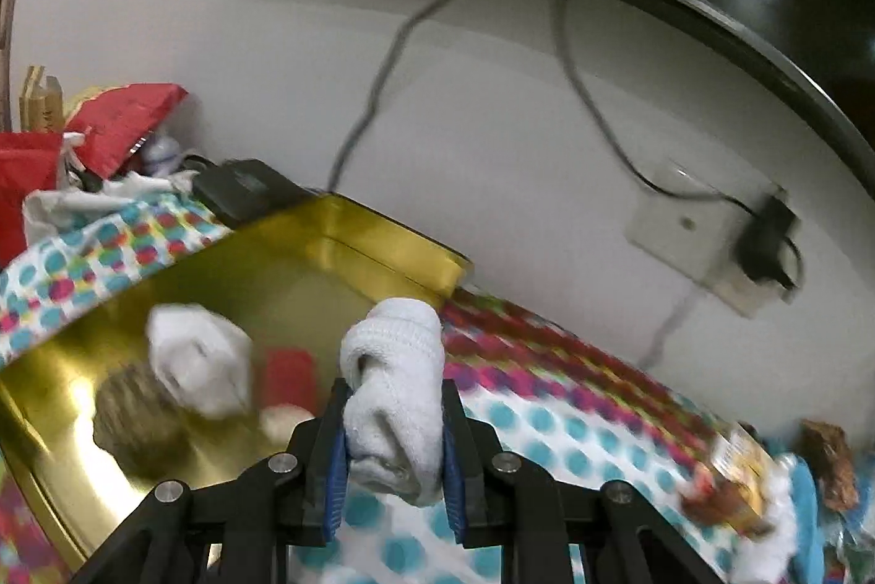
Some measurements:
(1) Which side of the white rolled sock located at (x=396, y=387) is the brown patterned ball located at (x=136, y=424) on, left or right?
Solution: Left.
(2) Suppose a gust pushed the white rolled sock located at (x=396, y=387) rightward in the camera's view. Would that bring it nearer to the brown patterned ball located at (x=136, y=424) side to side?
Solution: No.
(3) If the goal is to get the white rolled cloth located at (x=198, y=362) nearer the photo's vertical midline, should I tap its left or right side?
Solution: Left.
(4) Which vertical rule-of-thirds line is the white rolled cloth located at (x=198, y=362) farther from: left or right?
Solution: Right.
